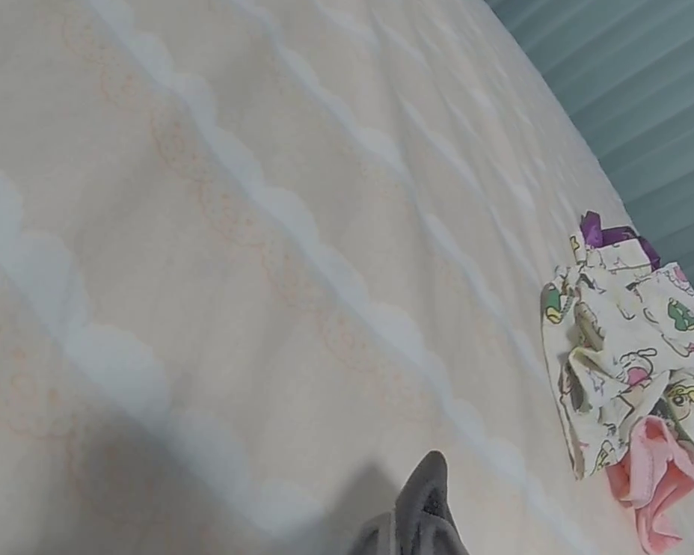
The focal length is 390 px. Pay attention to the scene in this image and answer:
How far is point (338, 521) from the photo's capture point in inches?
3.94

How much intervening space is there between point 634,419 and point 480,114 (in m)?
0.294

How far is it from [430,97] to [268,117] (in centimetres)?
16.4

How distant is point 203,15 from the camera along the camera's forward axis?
15.6 centimetres

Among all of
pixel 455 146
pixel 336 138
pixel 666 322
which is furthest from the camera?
pixel 666 322

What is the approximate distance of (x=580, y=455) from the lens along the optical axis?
19.5 cm

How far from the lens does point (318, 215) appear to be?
0.491 feet

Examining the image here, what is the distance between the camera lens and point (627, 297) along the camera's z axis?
0.322 m

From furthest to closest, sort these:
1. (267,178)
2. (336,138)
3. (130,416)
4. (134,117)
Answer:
(336,138)
(267,178)
(134,117)
(130,416)

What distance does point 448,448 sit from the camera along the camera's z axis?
13.9cm

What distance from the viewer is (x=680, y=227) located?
1220 millimetres

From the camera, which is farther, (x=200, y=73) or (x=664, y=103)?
(x=664, y=103)

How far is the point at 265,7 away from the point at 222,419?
20.5 cm

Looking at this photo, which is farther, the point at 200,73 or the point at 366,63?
the point at 366,63

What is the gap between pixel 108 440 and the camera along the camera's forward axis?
0.078 m

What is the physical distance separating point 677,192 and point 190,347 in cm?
171.5

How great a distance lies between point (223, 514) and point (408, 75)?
0.933 ft

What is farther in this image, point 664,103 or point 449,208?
point 664,103

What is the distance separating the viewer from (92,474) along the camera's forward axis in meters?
0.072

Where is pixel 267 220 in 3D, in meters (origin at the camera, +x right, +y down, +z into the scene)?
(-0.027, -0.020, 0.134)

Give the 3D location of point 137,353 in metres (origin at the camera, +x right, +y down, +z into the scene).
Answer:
(-0.053, 0.018, 0.091)

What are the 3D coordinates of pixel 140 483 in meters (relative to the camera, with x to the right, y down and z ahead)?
(-0.049, 0.045, 0.077)
